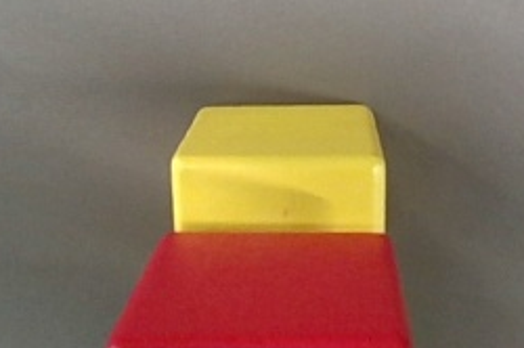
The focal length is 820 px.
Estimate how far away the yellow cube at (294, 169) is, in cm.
19.2
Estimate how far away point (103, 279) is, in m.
0.247
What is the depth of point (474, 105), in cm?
23.4
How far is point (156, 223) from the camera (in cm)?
24.2
